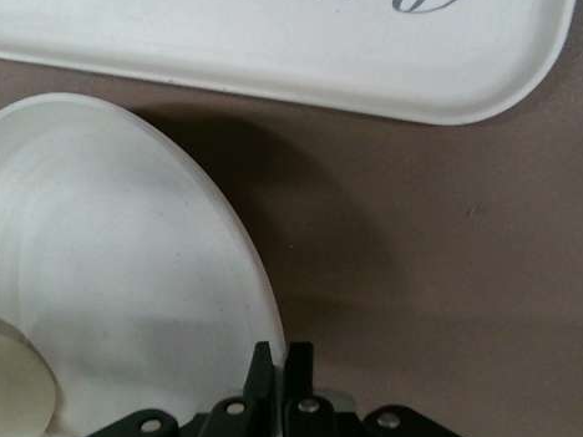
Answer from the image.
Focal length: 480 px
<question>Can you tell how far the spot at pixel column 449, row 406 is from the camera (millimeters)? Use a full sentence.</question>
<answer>The distance between the lens and the spot at pixel column 449, row 406 is 197 millimeters.</answer>
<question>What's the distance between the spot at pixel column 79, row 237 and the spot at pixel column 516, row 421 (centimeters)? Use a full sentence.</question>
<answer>The spot at pixel column 516, row 421 lies at a distance from the spot at pixel column 79, row 237 of about 19.8 centimeters.</answer>
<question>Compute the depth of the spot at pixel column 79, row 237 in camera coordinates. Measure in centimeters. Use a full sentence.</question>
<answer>The spot at pixel column 79, row 237 appears at a camera distance of 21.6 centimeters.</answer>
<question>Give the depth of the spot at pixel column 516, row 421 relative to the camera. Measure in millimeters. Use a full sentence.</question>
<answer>Relative to the camera, the spot at pixel column 516, row 421 sits at a depth of 189 millimeters.</answer>
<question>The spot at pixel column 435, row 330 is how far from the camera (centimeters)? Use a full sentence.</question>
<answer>Looking through the camera, the spot at pixel column 435, row 330 is about 19.1 centimeters away.</answer>
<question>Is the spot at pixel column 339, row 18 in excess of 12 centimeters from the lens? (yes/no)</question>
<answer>Yes.</answer>
